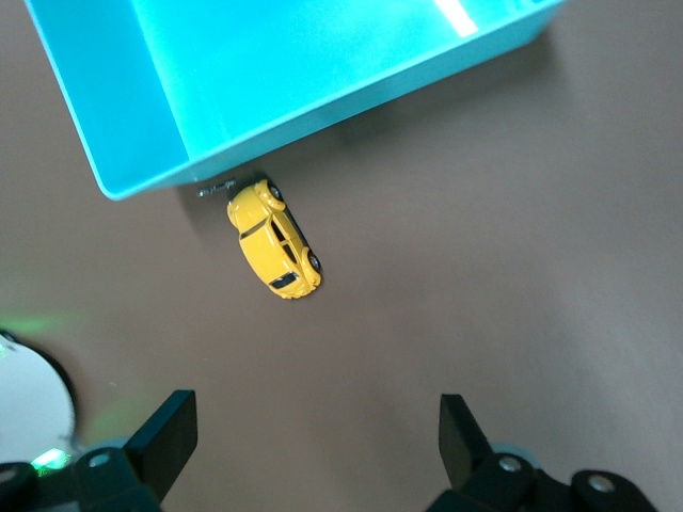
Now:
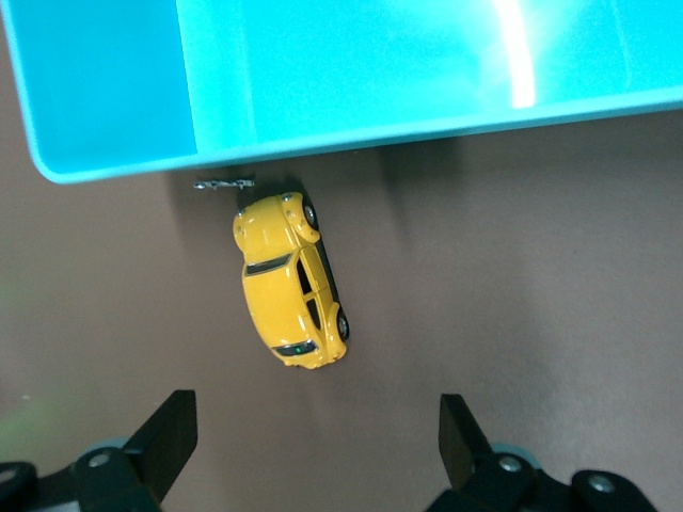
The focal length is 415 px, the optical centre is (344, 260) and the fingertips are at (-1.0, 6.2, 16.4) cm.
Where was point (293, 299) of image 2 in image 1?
[273, 246]
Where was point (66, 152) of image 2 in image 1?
[115, 177]
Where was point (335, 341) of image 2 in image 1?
[310, 272]
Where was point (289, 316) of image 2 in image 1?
[273, 257]
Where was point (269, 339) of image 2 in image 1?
[265, 278]
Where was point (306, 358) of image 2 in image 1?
[293, 287]
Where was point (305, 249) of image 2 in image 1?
[276, 214]
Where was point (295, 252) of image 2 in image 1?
[268, 216]
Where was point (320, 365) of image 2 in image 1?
[306, 292]
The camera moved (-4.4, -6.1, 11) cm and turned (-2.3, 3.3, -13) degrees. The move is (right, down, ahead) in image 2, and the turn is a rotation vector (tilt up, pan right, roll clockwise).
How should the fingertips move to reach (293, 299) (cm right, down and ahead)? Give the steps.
In image 1: (273, 246)
Lens distortion: small
With the camera's turn undone = (273, 246) rotated by (2.3, -3.3, 13) degrees = (255, 211)
Shift in y = 211 - 299 = -88 px
Pixels from centre = 211 - 260 = -49 px
Depth = (focal length * move down - pixels from centre * move ahead) / shift = (415 * (-6.1) - (-49) * 11) / (-88) = (-2531.5 - (-539)) / (-88) = -1992.5 / (-88) = 22.6 cm
Right of the camera = (x - centre x) * depth / focal length = (293 - 344) * 22.6 / 415 = -2.8 cm
Down from the camera = (y - centre y) * depth / focal length = (299 - 260) * 22.6 / 415 = 2.1 cm
From the fingertips = (right, down, depth) - fingertips = (-2.8, 2.1, 22.6) - (-1.0, 6.2, 16.4) = (-1.8, -4.1, 6.2) cm
Between the fingers? no
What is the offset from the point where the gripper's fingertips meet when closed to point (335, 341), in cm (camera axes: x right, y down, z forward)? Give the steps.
In image 1: (310, 272)
Lens distortion: small
With the camera's turn undone = (310, 272) rotated by (2.3, -3.3, 13) degrees = (286, 245)
Shift in y = 245 - 341 = -96 px
Pixels from centre = 245 - 260 = -15 px
Depth = (focal length * move down - pixels from centre * move ahead) / shift = (415 * (-6.1) - (-15) * 11) / (-96) = (-2531.5 - (-165)) / (-96) = -2366.5 / (-96) = 24.7 cm
Right of the camera = (x - centre x) * depth / focal length = (335 - 344) * 24.7 / 415 = -0.5 cm
Down from the camera = (y - centre y) * depth / focal length = (341 - 260) * 24.7 / 415 = 4.8 cm
From the fingertips = (right, down, depth) - fingertips = (-0.5, 4.8, 24.7) - (-1.0, 6.2, 16.4) = (0.5, -1.4, 8.3) cm
Between the fingers? no
